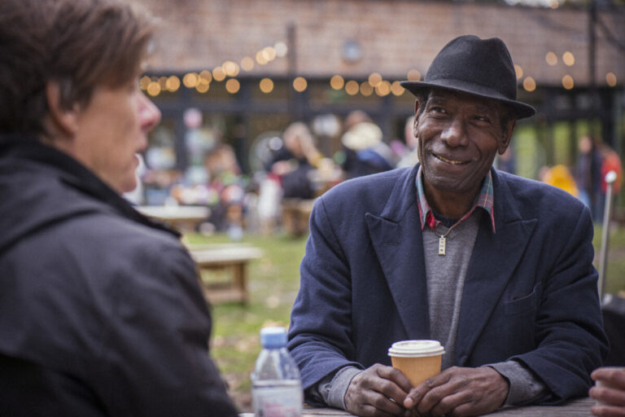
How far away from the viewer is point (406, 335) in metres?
2.54

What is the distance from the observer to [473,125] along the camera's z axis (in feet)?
8.89

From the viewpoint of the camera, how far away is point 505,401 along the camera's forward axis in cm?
219

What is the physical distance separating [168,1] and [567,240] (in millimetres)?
21271

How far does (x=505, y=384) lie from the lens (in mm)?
2201

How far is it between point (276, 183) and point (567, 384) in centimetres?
1565

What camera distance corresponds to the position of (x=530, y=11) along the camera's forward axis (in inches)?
886

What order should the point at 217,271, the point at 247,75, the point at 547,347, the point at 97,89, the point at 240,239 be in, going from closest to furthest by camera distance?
the point at 97,89, the point at 547,347, the point at 217,271, the point at 240,239, the point at 247,75

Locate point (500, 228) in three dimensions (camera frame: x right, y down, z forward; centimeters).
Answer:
(67, 7, 264)

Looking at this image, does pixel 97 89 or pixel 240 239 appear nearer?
pixel 97 89

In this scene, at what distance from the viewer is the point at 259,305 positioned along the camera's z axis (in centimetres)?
889

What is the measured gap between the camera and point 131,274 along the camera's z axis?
124 cm

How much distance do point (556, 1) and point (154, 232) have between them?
67.8 feet

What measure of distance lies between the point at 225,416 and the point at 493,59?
1.78 metres

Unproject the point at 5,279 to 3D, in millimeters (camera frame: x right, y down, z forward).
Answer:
(-514, 119, 1247)

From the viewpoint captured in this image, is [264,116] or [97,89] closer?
[97,89]

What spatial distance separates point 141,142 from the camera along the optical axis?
5.26 feet

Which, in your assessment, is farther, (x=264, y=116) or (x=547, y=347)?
(x=264, y=116)

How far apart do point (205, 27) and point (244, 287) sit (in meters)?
15.2

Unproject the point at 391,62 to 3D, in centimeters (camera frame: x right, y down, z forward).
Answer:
(252, -470, 2394)

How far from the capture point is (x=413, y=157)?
8.60 meters

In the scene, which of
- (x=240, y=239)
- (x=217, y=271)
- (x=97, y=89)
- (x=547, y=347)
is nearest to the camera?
(x=97, y=89)

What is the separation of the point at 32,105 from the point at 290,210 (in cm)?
1445
